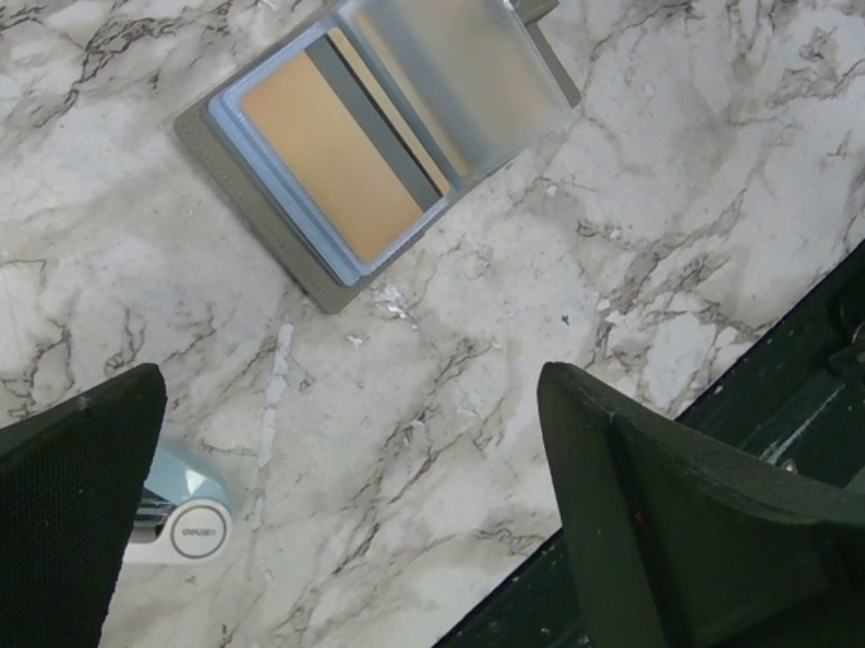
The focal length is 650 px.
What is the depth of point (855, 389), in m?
0.41
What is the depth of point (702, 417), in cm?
37.3
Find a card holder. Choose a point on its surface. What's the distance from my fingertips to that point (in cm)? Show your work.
Where the fingertips would meet: pixel (350, 377), depth ≈ 14.9 cm
Card holder: pixel (387, 107), depth ≈ 28.0 cm
Forward = object depth - fingertip depth = 28.0 - 14.9 = 13.1 cm
Right of the fingertips ≈ 0.9 cm
Down from the fingertips ≈ -10.0 cm
Distance = √(forward² + right² + down²) = √(13.1² + 0.9² + (-10.0)²) = 16.5 cm
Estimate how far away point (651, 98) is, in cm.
34.6
